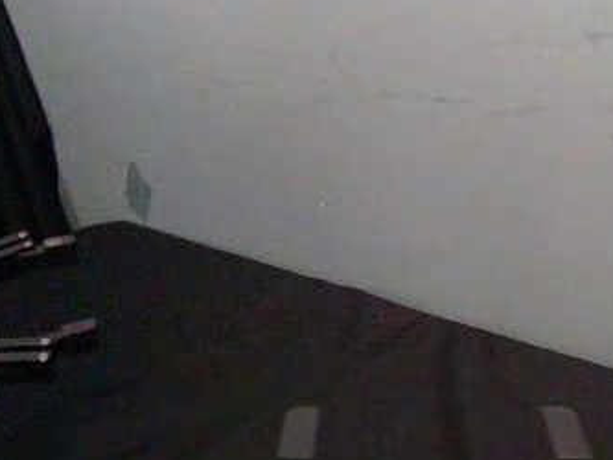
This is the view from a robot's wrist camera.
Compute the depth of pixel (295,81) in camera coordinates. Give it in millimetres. approx. 607 millimetres
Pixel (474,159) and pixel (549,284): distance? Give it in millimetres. approx. 102 millimetres
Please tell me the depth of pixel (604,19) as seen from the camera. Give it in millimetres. approx. 387 millimetres
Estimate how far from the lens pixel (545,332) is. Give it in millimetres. approx. 511 millimetres
